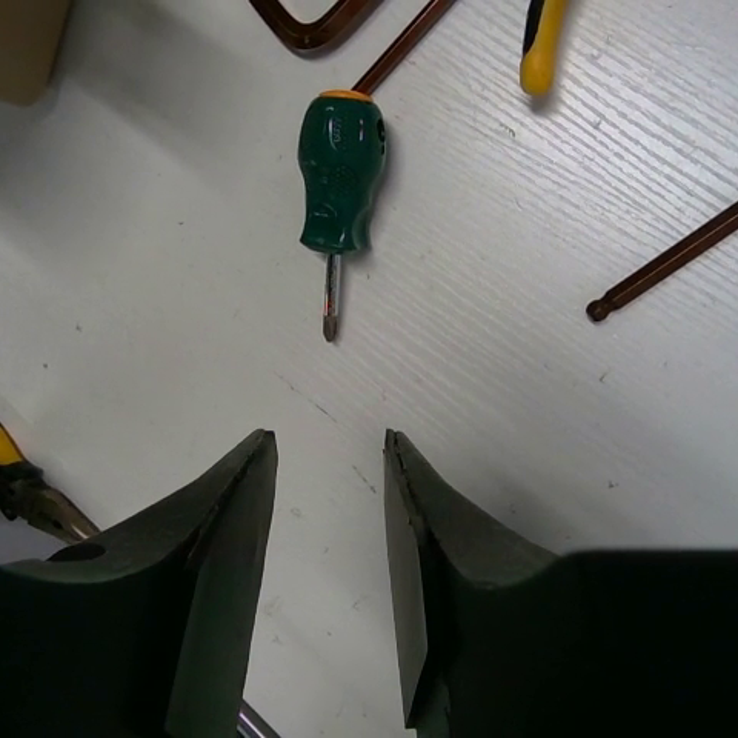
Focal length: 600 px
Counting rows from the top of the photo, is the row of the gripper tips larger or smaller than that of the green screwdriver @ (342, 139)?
Larger.
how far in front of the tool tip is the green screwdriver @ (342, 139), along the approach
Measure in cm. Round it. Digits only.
13
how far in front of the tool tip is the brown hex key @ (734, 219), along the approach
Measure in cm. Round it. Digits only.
9
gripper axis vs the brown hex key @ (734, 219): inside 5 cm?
No.
